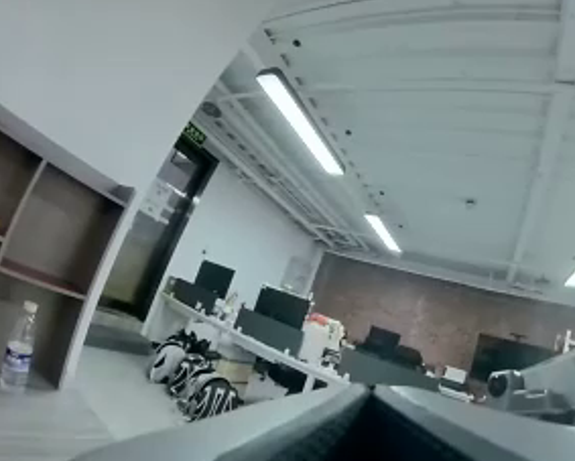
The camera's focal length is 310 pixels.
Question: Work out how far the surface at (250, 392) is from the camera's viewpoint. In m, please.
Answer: Looks like 3.253 metres.

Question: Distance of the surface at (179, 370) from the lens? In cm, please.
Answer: I'd say 262.2 centimetres.

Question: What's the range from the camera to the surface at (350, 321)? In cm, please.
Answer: About 453.3 centimetres.

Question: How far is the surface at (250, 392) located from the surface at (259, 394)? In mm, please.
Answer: roughly 95 millimetres

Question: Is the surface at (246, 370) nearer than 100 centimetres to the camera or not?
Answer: no

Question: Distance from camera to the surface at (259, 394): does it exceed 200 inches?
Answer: no

